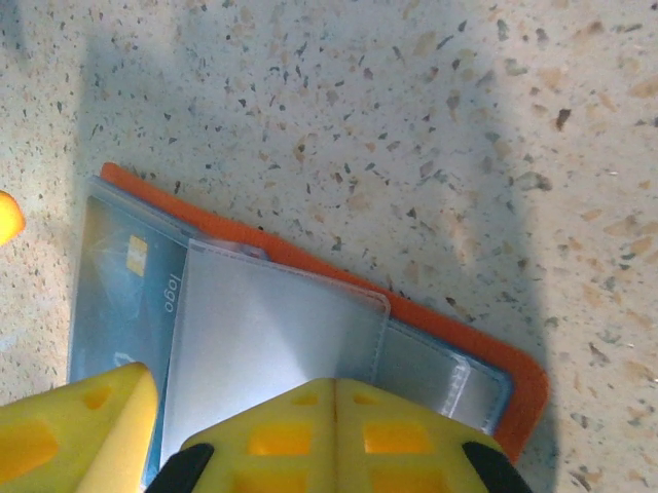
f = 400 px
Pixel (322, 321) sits 9.6 centimeters from the camera.
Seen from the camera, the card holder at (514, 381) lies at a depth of 8.1 centimeters.
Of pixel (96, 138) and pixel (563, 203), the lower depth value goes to pixel (563, 203).
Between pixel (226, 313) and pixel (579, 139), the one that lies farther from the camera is pixel (226, 313).
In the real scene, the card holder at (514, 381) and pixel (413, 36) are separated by 7.4 centimeters, point to point.
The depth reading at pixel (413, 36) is 8.3 centimeters.
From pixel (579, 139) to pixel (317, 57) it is 6.0 centimeters.
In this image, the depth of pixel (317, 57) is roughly 9.5 centimeters.
